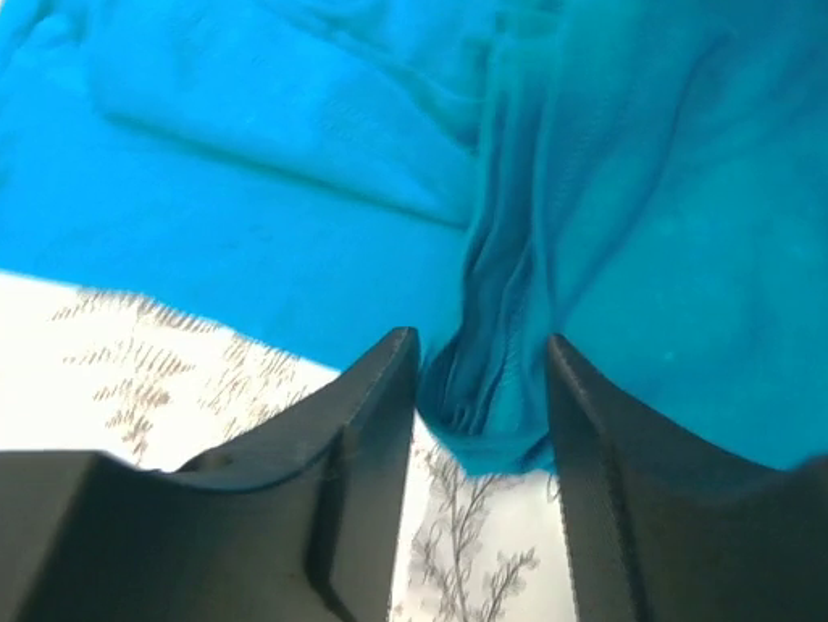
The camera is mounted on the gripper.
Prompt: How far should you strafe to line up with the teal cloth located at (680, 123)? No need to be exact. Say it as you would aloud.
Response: Five centimetres to the right.

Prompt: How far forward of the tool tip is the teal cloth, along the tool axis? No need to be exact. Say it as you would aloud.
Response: Five centimetres.

